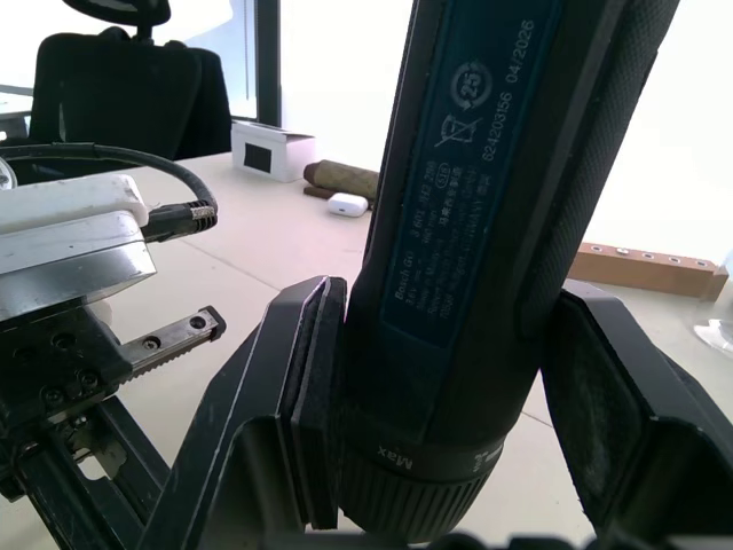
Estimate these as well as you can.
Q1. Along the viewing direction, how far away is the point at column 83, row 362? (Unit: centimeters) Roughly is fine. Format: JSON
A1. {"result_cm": 13}

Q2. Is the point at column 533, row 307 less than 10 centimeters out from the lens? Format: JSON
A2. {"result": true}

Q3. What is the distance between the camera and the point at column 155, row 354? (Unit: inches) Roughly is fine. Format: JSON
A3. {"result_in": 6}

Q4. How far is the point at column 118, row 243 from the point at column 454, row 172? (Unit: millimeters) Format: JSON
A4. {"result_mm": 86}

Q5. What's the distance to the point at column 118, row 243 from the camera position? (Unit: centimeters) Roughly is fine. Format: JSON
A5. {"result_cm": 11}

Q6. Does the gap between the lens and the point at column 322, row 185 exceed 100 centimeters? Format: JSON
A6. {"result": false}

